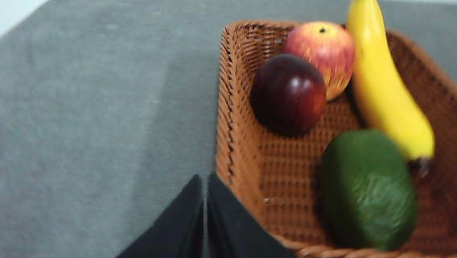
Please report the left/right offset of the banana @ 384,77 from the gripper.

Right: 6.2 inches

How far ahead along the tool axis is the avocado @ 367,189 from the TCP?

2.9 inches

how far forward must the claw go to be level with the banana @ 384,77

8.1 inches

You're looking through the wrist camera. How would you move to aim straight at the avocado @ 367,189?

Right: 3.6 inches, then down: 2.1 inches

How much space is there between your fingertips and the wicker basket @ 241,146?

4.8 inches

The gripper must shift which way to line up with the red-yellow apple @ 323,53, left or right?

Right

Say whether the dark red-purple fruit @ 287,95 is less than 10 inches from the pincer tips. True or false?

True

